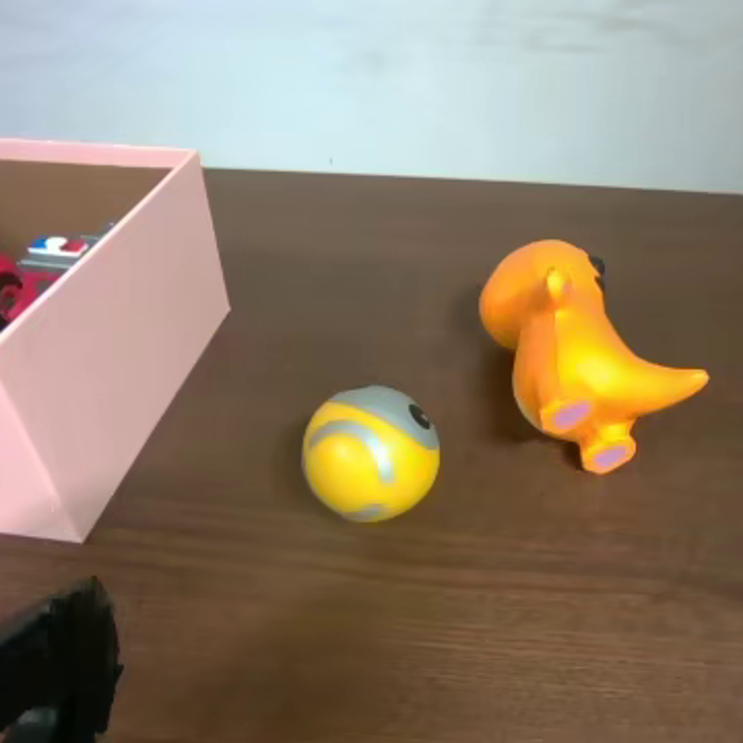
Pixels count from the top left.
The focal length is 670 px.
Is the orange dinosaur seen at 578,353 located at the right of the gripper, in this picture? Yes.
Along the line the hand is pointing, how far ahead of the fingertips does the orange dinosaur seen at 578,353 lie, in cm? 20.0 centimeters.
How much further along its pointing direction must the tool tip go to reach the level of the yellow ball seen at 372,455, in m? 0.152 meters.
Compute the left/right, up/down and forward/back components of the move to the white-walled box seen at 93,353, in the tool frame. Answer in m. Left: 0.146 meters, down: 0.040 meters, forward: 0.185 meters.
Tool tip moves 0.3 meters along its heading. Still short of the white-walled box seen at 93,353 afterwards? No.
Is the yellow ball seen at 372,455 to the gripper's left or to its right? Left.
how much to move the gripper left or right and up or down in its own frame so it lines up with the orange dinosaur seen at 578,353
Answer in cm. Right: 6.1 centimeters, down: 4.6 centimeters.
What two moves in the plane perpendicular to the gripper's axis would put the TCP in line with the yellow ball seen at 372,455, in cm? Left: 2.6 centimeters, down: 6.8 centimeters.
